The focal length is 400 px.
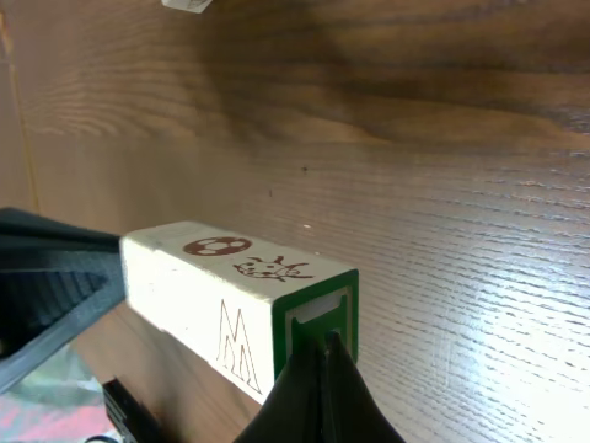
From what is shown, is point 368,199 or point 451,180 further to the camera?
point 368,199

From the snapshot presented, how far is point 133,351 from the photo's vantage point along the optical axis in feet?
1.808

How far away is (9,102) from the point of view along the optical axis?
0.814 m

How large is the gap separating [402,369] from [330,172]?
0.372 ft

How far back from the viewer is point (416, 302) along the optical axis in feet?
0.646

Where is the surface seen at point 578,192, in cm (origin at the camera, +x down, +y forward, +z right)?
(-1.0, 13.7, 10.1)

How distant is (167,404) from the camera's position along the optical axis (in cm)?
49.1

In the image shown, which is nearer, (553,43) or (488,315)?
(553,43)

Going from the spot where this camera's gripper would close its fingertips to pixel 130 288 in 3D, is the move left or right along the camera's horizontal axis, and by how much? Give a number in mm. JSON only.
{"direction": "left", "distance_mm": 64}

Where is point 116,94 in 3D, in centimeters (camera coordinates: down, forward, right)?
(-13.5, 42.8, -18.9)

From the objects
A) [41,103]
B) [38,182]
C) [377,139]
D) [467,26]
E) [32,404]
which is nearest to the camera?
[467,26]

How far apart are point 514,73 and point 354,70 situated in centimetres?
7.7

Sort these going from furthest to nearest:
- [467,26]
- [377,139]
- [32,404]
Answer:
[32,404]
[377,139]
[467,26]

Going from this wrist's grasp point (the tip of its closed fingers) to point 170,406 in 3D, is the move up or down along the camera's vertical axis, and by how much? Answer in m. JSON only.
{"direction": "down", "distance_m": 0.189}

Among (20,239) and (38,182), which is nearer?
(20,239)

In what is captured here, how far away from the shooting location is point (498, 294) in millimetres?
165

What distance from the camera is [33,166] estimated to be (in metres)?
0.801

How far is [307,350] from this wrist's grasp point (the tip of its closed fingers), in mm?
14

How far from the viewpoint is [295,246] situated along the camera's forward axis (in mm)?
257

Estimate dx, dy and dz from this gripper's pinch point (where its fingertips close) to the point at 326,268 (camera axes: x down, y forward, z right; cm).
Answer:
(-2.2, 1.2, 0.5)

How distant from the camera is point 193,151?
33.0 cm

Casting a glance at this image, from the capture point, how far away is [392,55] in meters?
0.181

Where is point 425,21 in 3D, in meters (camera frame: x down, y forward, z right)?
(-0.085, 0.167, 0.056)

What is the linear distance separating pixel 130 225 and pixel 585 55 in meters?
0.445

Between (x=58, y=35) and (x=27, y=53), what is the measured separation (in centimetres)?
18.7

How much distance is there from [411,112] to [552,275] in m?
0.089

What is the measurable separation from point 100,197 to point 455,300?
0.483 meters
